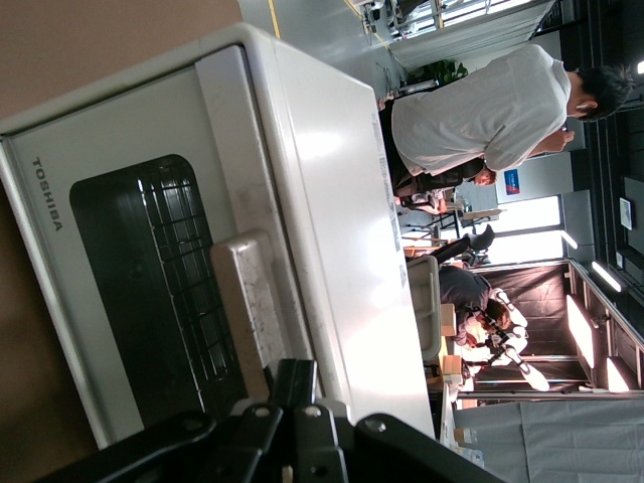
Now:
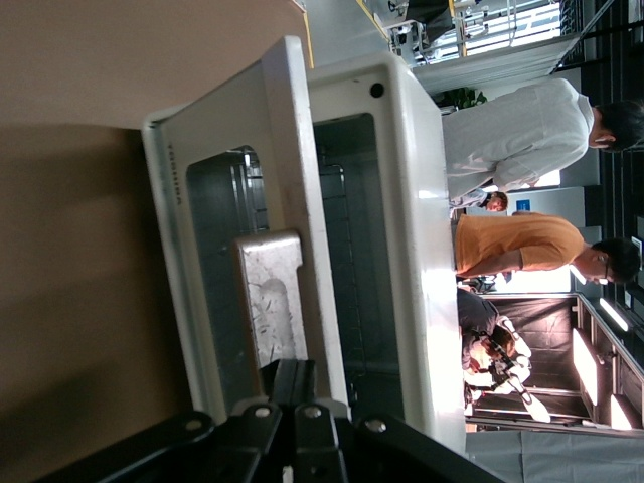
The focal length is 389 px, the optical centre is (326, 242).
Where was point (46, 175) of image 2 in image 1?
out of view
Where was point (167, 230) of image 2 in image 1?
[40, 262]
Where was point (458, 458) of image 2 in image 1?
on the gripper
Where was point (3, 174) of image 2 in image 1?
out of view
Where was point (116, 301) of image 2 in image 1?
out of view
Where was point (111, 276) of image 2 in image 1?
out of view
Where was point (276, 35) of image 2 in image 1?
[200, 19]
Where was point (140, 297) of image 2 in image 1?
[25, 339]
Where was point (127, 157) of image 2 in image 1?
out of view
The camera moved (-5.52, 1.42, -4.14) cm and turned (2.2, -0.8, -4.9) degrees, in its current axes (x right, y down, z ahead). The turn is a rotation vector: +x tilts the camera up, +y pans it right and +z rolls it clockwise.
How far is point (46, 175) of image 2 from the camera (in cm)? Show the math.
Match in image 1: out of view, so can't triangulate
Estimated depth: about 23.2 cm
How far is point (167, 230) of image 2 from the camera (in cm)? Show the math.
Match in image 1: (40, 262)
Lens distortion: small
Without the rotation = (40, 262) rotated by (-2.2, 0.8, 4.9) degrees = (47, 253)
Parallax in x = 47 - 167 = -120 px
Pixels from centre = 47 - 326 = -279 px
Depth = (focal length * move right - pixels from centre * move ahead) / parallax = (389 * (-5.52) - (-279) * (-4.14)) / (-120) = (-2147.28 - 1155.06) / (-120) = -3302.34 / (-120) = 27.5 cm
